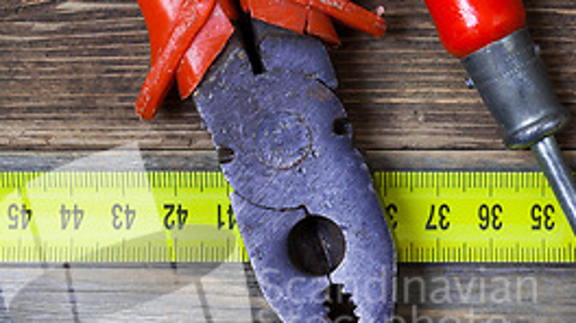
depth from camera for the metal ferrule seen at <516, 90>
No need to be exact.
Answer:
~25 cm
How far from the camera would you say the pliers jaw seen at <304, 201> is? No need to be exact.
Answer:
~25 cm
